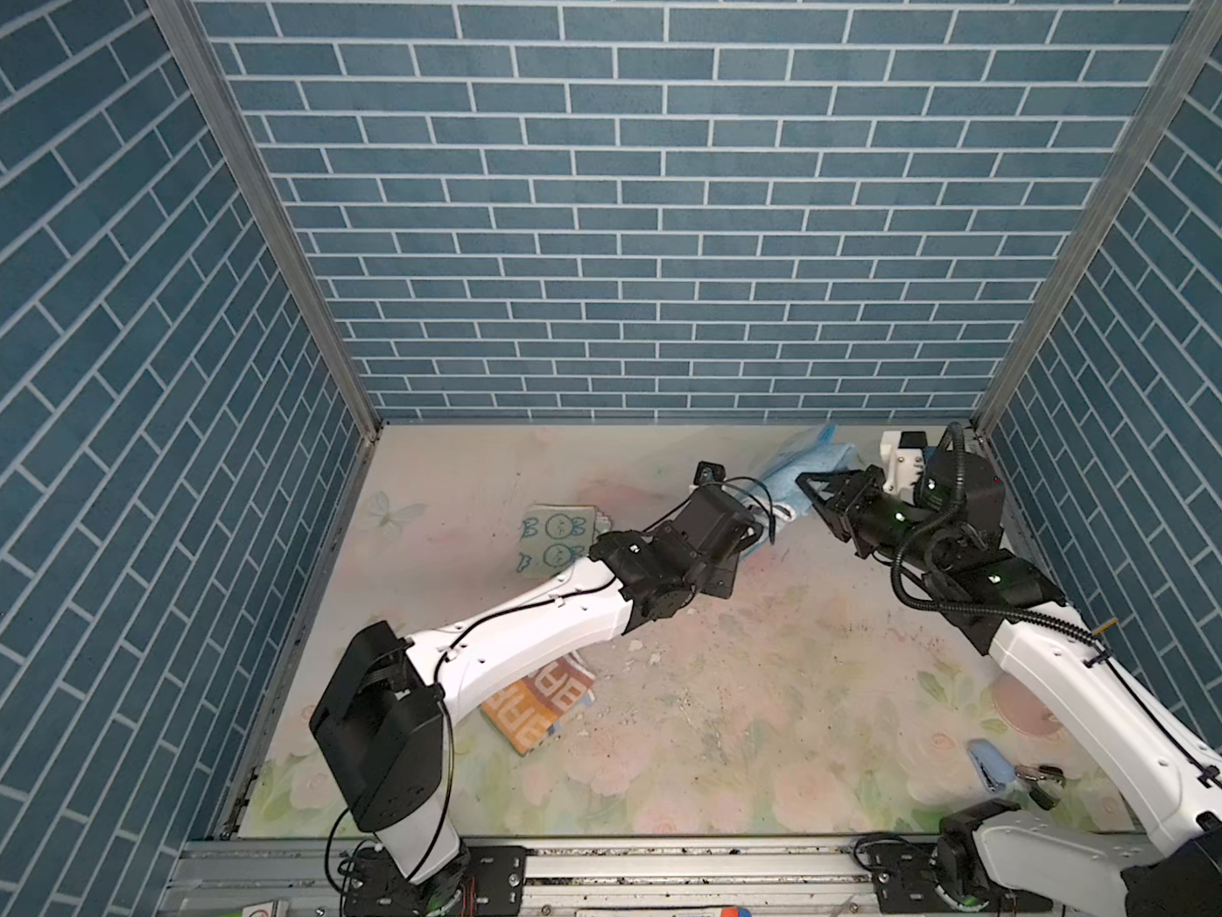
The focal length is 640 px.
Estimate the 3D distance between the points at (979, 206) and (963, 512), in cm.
60.9
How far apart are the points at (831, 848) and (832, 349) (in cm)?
77.3
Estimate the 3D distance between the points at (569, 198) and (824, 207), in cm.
37.3
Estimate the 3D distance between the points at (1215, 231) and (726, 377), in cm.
68.8
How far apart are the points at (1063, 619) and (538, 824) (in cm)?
63.1
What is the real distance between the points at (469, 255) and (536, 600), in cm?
68.4
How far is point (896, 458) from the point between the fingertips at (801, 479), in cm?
10.9
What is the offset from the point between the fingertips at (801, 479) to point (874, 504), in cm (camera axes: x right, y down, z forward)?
5.5, 2.7, -9.5
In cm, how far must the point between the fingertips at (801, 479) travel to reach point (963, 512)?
22.4
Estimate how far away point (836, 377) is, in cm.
119.5
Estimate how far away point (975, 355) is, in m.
1.159
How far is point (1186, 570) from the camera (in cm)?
80.0
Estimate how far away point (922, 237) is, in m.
0.988
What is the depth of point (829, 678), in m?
0.919
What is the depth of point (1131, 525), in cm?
89.3
